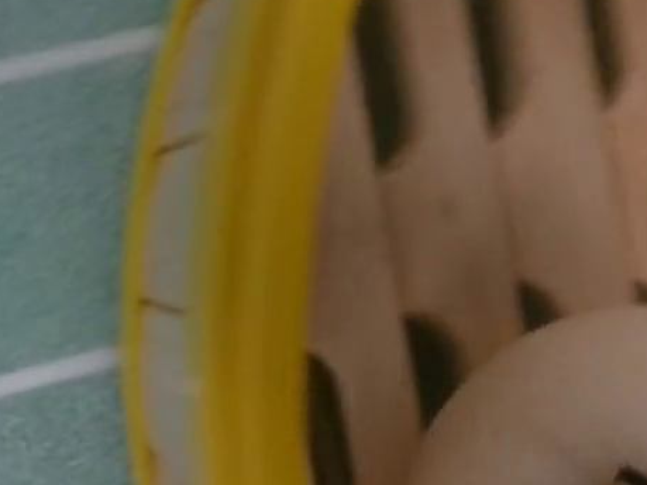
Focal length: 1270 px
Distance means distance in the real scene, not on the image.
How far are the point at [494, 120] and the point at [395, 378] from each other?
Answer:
about 3.2 centimetres
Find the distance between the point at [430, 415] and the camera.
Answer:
about 14.2 centimetres
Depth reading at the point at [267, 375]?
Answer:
about 10.1 centimetres
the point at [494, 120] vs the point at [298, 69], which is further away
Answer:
the point at [494, 120]
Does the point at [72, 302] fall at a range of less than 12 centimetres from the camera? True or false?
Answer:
false
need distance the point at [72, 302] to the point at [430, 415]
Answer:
about 5.2 centimetres
